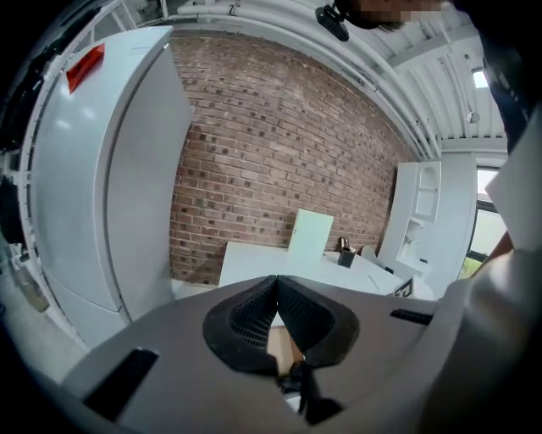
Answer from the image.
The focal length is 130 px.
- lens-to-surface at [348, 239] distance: 1164 mm
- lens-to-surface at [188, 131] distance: 630 mm
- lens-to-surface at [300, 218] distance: 837 mm
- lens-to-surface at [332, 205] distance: 1025 mm
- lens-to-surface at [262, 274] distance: 575 mm
